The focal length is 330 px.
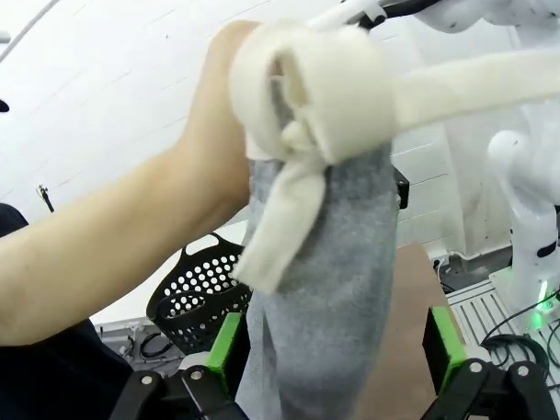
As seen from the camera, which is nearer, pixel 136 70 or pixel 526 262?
pixel 526 262

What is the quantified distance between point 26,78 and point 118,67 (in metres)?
0.77

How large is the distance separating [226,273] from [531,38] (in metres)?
0.82

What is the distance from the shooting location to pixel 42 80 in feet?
5.22

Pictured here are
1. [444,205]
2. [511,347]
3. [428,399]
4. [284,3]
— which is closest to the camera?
[428,399]

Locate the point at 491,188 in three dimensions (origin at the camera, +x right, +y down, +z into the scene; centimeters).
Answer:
(114.9, -11.8, 155.6)

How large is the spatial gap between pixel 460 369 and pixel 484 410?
1.8 cm

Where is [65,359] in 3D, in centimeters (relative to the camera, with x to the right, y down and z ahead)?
(-37.5, 26.2, 45.6)

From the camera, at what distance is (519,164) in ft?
1.62

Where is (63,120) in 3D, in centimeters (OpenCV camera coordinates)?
(-132.8, -55.4, 169.9)

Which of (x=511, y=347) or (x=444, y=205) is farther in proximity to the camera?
(x=444, y=205)

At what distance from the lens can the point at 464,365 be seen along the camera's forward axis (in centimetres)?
8.7

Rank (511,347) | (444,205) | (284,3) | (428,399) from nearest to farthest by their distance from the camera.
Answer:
(428,399) → (511,347) → (284,3) → (444,205)

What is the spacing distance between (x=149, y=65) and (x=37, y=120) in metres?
0.93

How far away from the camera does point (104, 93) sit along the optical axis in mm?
1612

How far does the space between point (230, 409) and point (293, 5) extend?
166.8 centimetres

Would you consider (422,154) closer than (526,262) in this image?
No

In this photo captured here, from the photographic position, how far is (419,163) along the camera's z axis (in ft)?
5.21

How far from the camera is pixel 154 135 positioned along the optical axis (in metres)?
1.69

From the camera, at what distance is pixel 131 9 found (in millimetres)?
1412

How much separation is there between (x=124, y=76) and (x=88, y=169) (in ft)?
2.08

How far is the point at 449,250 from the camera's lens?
5.778ft

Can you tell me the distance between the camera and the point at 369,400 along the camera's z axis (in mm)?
455
